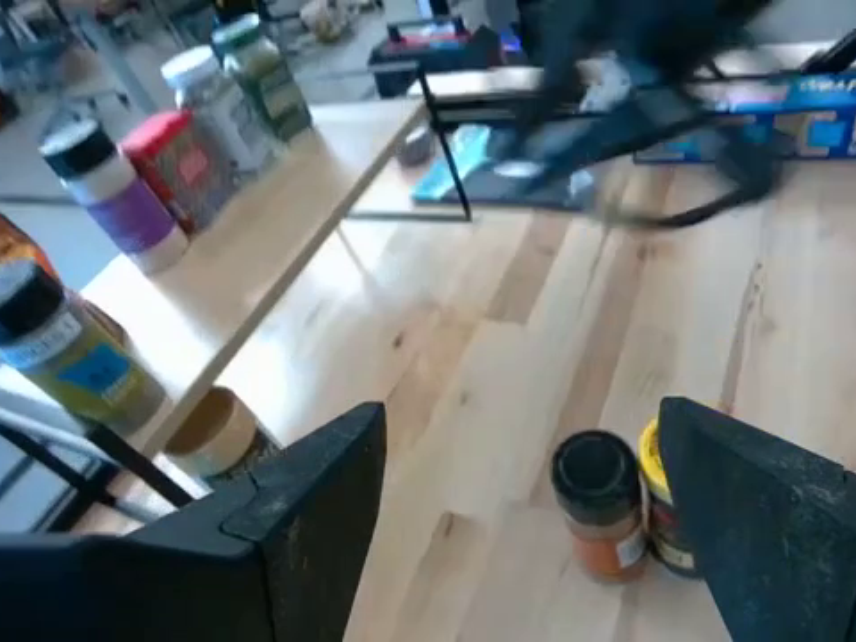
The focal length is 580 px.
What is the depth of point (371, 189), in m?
0.75
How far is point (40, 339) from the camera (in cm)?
28.3
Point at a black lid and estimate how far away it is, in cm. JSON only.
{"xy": [594, 473], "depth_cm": 29.1}
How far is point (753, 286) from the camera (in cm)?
47.6
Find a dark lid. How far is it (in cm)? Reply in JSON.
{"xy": [75, 148], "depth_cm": 39.0}
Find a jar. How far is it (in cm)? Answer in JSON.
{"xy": [257, 70], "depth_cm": 50.4}
